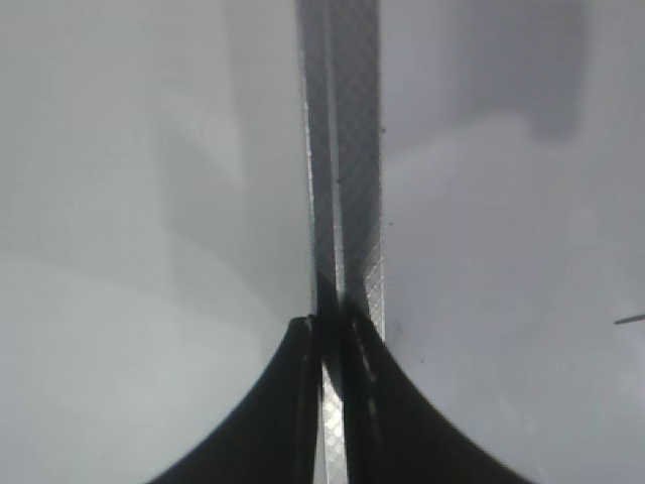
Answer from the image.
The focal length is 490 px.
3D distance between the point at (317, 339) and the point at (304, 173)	5 cm.
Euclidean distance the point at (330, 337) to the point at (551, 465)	10 cm.
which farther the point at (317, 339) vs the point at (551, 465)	The point at (551, 465).
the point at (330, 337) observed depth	12 cm.
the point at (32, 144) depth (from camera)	13 cm.
